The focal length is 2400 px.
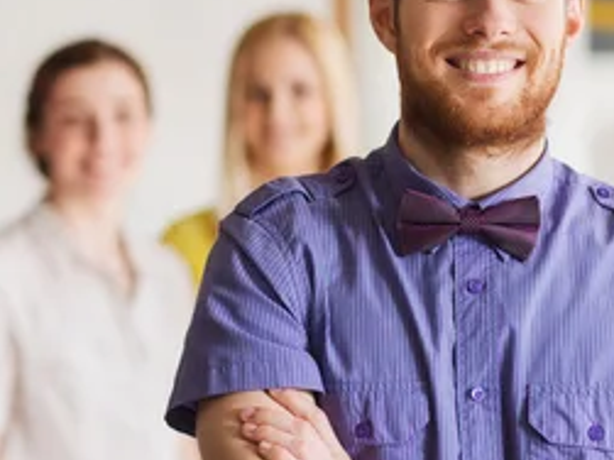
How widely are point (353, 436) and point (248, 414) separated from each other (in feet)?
0.36

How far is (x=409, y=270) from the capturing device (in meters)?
2.50

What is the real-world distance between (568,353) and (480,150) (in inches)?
9.1

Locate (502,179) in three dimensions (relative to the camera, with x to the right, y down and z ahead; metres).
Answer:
(0.21, -0.05, 2.54)

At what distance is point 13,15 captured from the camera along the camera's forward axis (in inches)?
276

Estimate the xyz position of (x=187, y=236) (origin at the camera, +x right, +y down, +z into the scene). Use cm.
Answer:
(-25, 1, 509)

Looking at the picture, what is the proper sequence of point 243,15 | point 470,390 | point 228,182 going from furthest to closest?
point 243,15 > point 228,182 > point 470,390

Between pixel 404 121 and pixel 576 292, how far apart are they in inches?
10.0

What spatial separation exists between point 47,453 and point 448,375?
2588 millimetres

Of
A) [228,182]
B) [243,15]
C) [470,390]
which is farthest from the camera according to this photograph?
[243,15]

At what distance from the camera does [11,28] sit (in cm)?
700

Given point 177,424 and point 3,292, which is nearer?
point 177,424

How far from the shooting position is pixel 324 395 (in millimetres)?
2495

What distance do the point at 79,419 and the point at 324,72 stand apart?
87 cm

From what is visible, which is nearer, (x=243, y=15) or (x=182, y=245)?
(x=182, y=245)

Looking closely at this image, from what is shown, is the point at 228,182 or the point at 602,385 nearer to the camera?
the point at 602,385

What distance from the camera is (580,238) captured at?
2.55 metres

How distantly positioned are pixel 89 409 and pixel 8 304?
0.28m

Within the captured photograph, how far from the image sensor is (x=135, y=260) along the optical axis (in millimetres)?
5070

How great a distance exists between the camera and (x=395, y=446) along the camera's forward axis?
2.46 metres

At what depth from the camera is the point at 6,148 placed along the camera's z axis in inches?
274

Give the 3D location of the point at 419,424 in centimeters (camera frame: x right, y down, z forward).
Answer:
(12, 20, 246)

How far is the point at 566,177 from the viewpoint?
2.61 m
